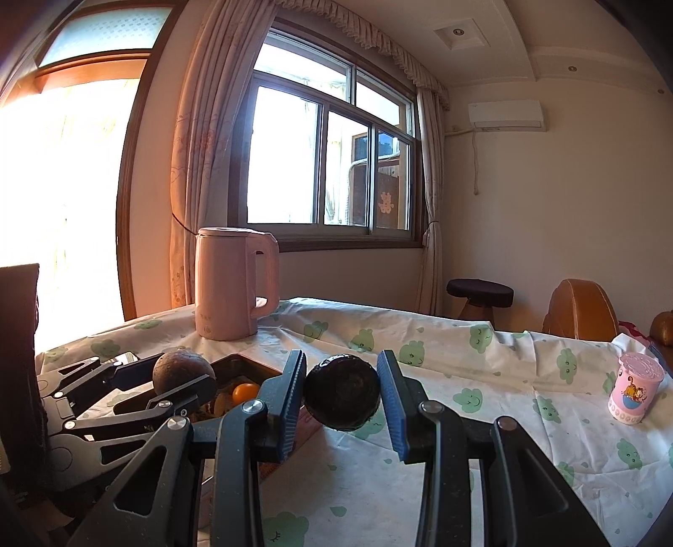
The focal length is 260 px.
Input: What depth does the camera see the tray @ (236, 363) at (feet)? Leave out the unit.
Output: 1.1
Input: Compute the depth of the dark round fruit @ (343, 391) in camera coordinates. [feet] Leave out the unit.
Output: 0.3
Input: Depth-wise, which is further back, the surface at (140, 381) or the surface at (425, 153)?
Output: surface at (425, 153)
Input: Checking: how far is the surface at (457, 183) from my camera right now (feet)? Leave out the unit.
Output: 7.5
Input: What distance separates the surface at (293, 252) from the camera (feet)? Leave out the unit.
Output: 4.7
Input: Depth of the surface at (393, 290) from the viewer (feet)? Leave out the unit.
Output: 7.0
